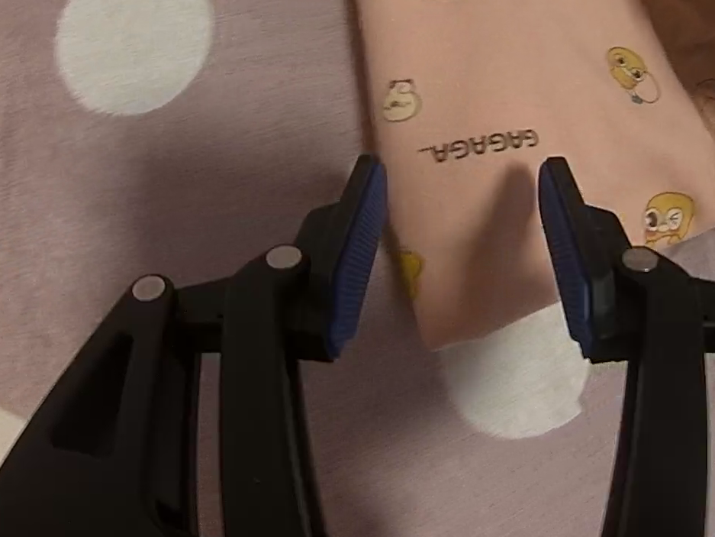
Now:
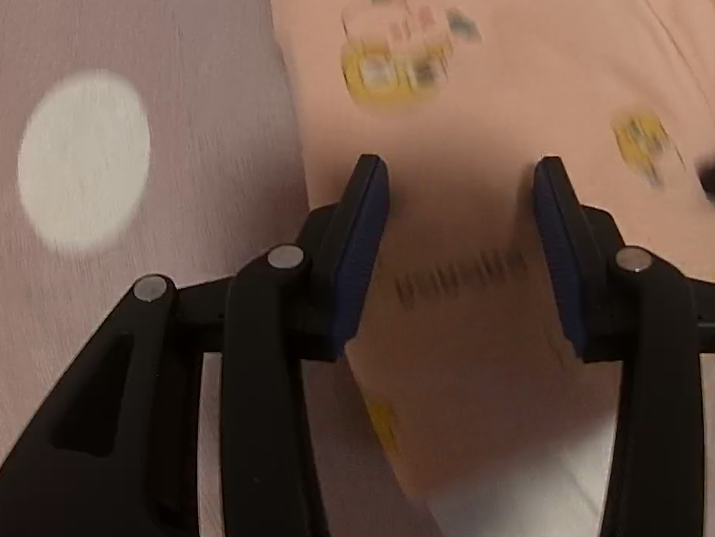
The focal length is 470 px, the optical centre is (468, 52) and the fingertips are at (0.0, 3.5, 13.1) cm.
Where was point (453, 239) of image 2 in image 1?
[483, 113]
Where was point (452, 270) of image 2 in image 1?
[482, 138]
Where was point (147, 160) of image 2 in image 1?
[207, 35]
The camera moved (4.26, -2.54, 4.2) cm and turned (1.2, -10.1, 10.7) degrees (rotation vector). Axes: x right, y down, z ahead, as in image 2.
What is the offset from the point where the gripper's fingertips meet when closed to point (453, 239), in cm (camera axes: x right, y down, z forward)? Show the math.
Match in image 1: (483, 113)
Lens distortion: small
With the camera's turn undone = (483, 113) rotated by (-1.2, 10.1, -10.7) degrees = (579, 113)
Disparity in x = 579 - 453 = 126 px
Pixels from centre = 579 - 468 = 111 px
Depth = (focal length * move right - pixels from centre * move ahead) / disparity = (470 * 4.26 - 111 * 4.2) / 126 = (2002.2 - 466.2) / 126 = 1536 / 126 = 12.2 cm
Right of the camera: about -0.4 cm
Down from the camera: about 5.1 cm
From the fingertips = (right, down, depth) - fingertips = (-0.4, 5.1, 12.2) - (0.0, 3.5, 13.1) = (-0.4, 1.6, -0.9) cm
Between the fingers? maybe
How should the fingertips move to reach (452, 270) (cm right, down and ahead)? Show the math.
Match in image 1: (482, 138)
Lens distortion: noticeable, but triangulation still works here
With the camera's turn undone = (482, 138) rotated by (-1.2, 10.1, -10.7) degrees = (583, 138)
Disparity in y = 138 - 270 = -132 px
Pixels from centre = 138 - 52 = 86 px
Depth = (focal length * move down - pixels from centre * move ahead) / disparity = (470 * (-2.54) - 86 * 4.2) / (-132) = (-1193.8 - 361.2) / (-132) = -1555 / (-132) = 11.8 cm
Right of the camera: about -0.4 cm
Down from the camera: about 6.0 cm
From the fingertips = (right, down, depth) - fingertips = (-0.4, 6.0, 11.8) - (0.0, 3.5, 13.1) = (-0.4, 2.5, -1.3) cm
Between the fingers? no
